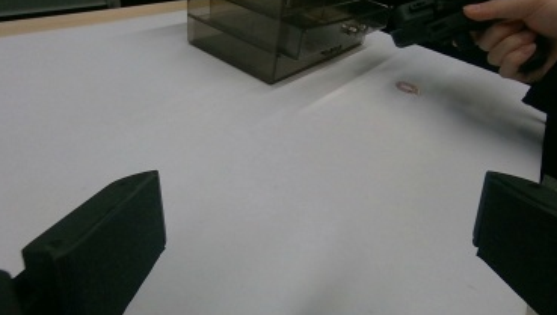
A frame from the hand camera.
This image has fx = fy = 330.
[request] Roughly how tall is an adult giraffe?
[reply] About 5 metres
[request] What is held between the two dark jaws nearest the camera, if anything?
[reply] Nothing, it's empty
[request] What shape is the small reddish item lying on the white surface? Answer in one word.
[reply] Oval
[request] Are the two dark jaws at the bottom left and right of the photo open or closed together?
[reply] The two jaws are wide open.
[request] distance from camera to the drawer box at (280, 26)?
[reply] It's 32.0 cm away.
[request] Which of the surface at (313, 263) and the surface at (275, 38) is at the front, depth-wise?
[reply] The surface at (313, 263) is closest.
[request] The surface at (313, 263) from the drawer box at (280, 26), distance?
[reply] approx 22.9 cm
